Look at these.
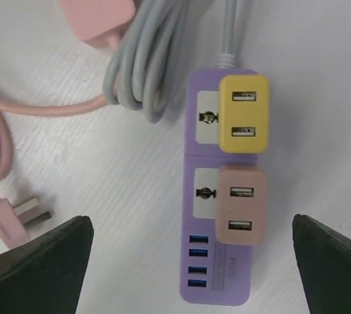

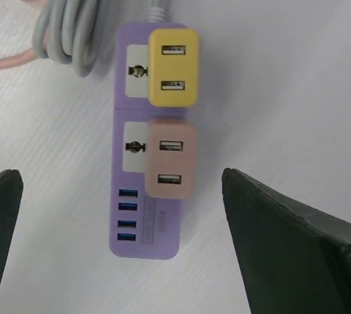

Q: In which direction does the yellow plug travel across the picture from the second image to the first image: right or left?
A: right
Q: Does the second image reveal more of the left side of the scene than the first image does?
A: no
